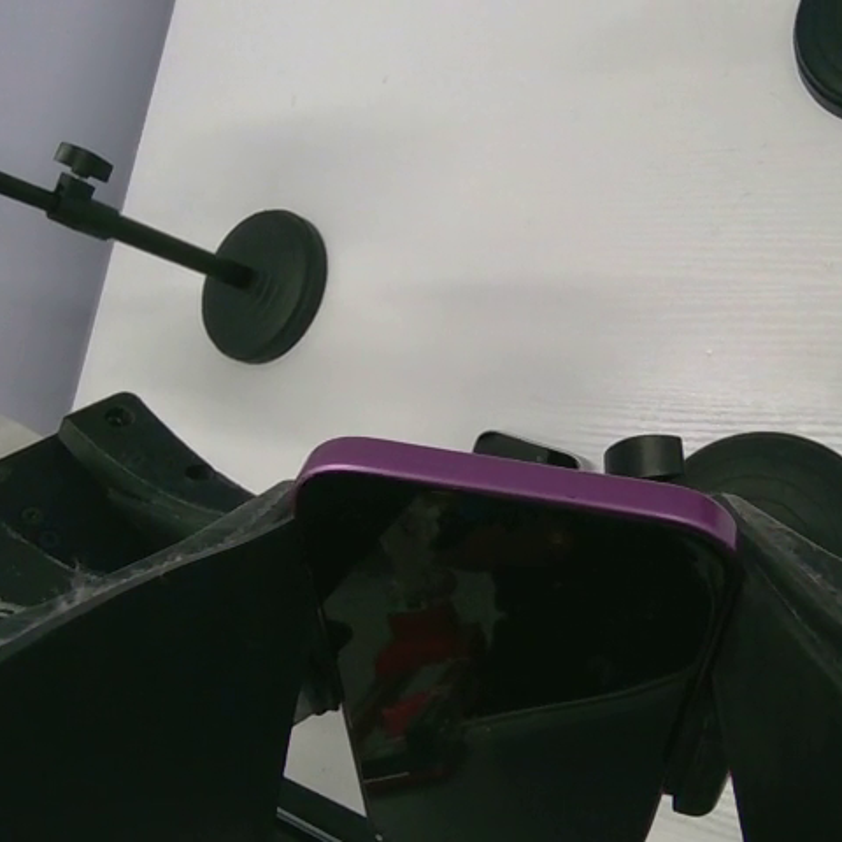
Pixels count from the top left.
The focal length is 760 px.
Operator: Could the fingertips reach the purple case at 465,472 only by traveling more than 5 centimetres in a straight line? Answer in JSON.
Robot: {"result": false}
Operator: Is the direct distance between the purple-edged phone and the gripper's fingertips at most 2 centimetres? Answer in JSON.
Robot: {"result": false}
